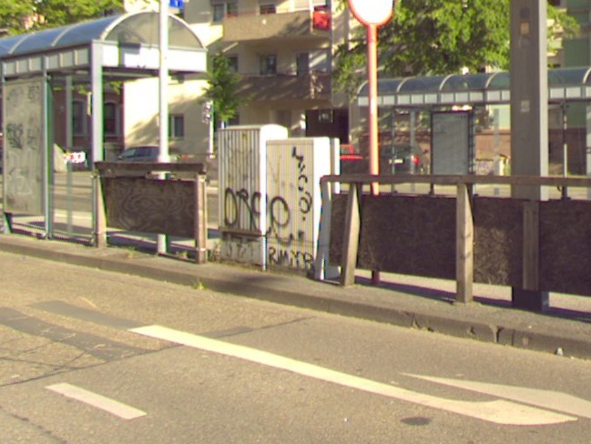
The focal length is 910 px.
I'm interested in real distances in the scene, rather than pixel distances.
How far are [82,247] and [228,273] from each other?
3.44 metres

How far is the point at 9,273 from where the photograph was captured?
11.2 m

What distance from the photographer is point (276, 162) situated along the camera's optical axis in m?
9.27

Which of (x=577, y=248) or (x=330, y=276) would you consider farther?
(x=330, y=276)

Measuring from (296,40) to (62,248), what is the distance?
100.0 feet

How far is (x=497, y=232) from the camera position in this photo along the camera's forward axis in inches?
278

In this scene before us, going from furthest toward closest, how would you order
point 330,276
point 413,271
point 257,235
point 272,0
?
point 272,0 → point 257,235 → point 330,276 → point 413,271

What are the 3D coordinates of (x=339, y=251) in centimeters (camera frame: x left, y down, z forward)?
(-44, 26, 873)

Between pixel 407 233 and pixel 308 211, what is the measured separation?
134cm

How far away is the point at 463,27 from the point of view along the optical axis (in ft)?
95.1

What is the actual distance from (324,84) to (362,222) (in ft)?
109

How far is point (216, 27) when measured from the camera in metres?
45.6

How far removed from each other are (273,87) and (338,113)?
22.7 ft

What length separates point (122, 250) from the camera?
12.0 meters

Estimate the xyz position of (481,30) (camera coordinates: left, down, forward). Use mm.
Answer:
(-6262, -6245, 29837)

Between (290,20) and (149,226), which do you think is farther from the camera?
(290,20)

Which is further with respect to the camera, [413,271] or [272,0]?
[272,0]

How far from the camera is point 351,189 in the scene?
8.38 metres

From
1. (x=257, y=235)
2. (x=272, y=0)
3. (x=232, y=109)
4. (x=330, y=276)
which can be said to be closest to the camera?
(x=330, y=276)

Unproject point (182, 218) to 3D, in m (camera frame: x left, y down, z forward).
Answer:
(1.20, -0.05, 10.50)

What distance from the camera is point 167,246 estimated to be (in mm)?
11216

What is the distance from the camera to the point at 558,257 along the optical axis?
663 centimetres

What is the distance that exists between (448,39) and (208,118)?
11.8 meters
